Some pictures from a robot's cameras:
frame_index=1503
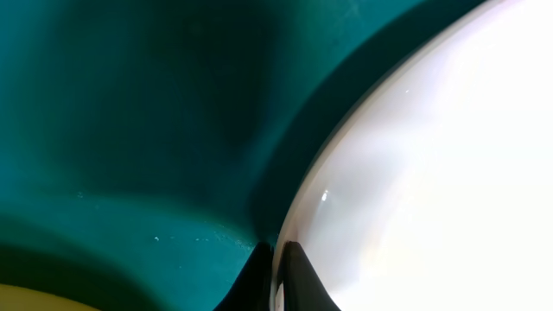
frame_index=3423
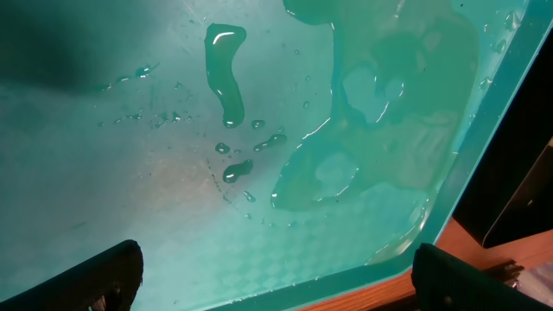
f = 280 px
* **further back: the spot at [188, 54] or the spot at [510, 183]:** the spot at [510, 183]
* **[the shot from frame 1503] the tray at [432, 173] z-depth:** 9.5 cm
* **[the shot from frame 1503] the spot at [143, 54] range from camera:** 7.2 cm
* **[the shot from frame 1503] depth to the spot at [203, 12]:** 6.9 cm
